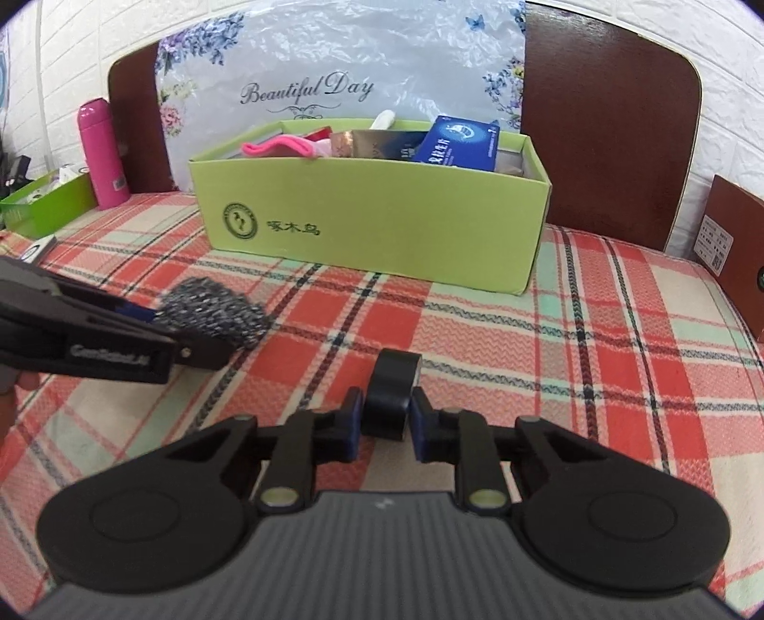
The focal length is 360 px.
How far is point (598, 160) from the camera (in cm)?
30.4
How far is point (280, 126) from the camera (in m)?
0.368
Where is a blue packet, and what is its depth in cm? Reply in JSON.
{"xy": [462, 143], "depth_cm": 24.5}
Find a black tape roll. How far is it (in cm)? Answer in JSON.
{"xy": [394, 379], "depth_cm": 13.9}
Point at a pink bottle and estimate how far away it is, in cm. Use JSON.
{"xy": [101, 153], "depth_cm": 40.7}
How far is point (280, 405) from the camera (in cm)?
17.7
